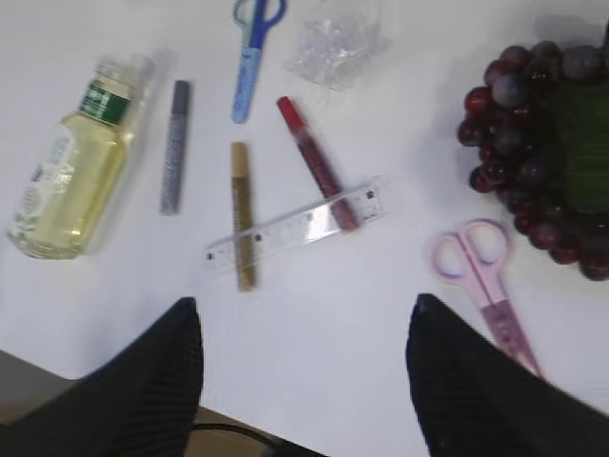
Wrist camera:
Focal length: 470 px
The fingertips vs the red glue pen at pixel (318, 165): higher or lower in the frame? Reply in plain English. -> In the frame, the fingertips appear lower than the red glue pen at pixel (318, 165).
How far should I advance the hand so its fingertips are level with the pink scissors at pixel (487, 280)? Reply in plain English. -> The gripper's remaining advance to be level with the pink scissors at pixel (487, 280) is 0.155 m.
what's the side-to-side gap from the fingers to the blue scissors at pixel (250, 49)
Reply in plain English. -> The arm's lateral step to align the jaws with the blue scissors at pixel (250, 49) is 0.039 m to the left.
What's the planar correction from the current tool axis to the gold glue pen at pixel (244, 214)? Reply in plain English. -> In gripper coordinates, pointing the fingers straight at the gold glue pen at pixel (244, 214) calls for a shift of 0.045 m to the left and 0.094 m down.
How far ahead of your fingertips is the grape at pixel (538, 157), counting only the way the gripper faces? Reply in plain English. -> Looking down the gripper's axis, the fingertips are behind the grape at pixel (538, 157) by 0.159 m.
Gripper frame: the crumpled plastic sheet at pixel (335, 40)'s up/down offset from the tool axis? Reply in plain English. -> The TCP, moving up or down in the tool frame to center on the crumpled plastic sheet at pixel (335, 40), needs to go 0.041 m up.
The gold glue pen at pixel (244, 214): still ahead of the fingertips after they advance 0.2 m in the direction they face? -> yes
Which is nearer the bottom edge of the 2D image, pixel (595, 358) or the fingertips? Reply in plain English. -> Pixel (595, 358) is closer to the bottom edge than the fingertips.
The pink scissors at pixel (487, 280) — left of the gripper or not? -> no
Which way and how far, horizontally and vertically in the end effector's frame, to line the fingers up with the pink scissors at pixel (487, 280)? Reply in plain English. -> To center the pink scissors at pixel (487, 280) on the tool axis, the gripper moves 0.123 m to the right and 0.093 m down.
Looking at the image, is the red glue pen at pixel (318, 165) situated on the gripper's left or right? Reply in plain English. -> Measured against the claw, the red glue pen at pixel (318, 165) lies right.
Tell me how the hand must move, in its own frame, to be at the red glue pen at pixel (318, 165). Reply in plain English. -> Using the gripper's own axes, the move from the fingertips to the red glue pen at pixel (318, 165) is 0.017 m to the right, 0.045 m down and 0.246 m forward.
